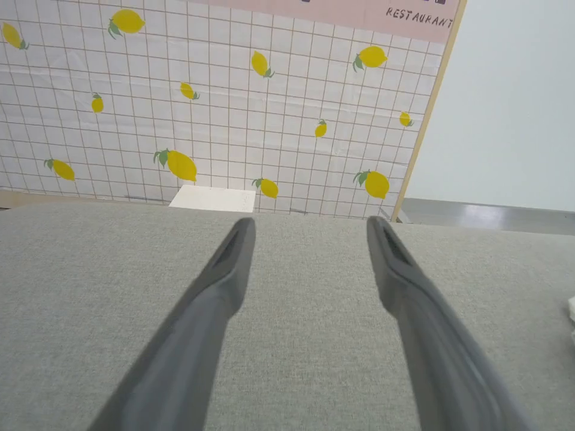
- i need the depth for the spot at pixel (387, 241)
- I'd estimate 106 millimeters.
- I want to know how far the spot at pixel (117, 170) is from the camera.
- Close to 883 millimeters.
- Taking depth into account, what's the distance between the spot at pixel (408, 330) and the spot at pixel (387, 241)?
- Estimated: 33 millimeters.
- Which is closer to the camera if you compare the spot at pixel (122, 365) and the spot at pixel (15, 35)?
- The spot at pixel (122, 365) is in front.
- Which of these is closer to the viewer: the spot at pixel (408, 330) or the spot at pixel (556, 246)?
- It looks like the spot at pixel (408, 330) is nearer.
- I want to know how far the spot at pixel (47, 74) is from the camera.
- The camera is 729 millimeters from the spot at pixel (47, 74).
